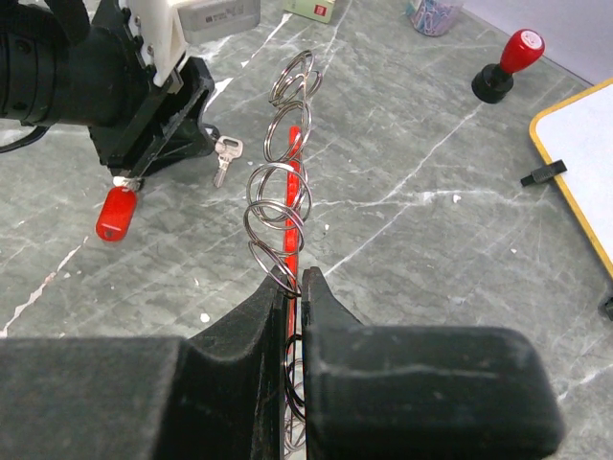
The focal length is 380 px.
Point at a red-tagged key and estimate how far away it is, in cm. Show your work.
Position in the image: (113, 220)
Edges: (107, 241), (126, 187)
Span in pixels = √((126 − 107)² + (241 − 187)²) = 57 px
Actual span ≈ 4.8 cm
Distance from the camera = focal length × actual span / span in pixels = 380 × 4.8 / 57 = 32.0 cm
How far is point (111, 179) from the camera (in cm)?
32.4
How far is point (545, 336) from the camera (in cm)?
34.9
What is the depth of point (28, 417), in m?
0.030
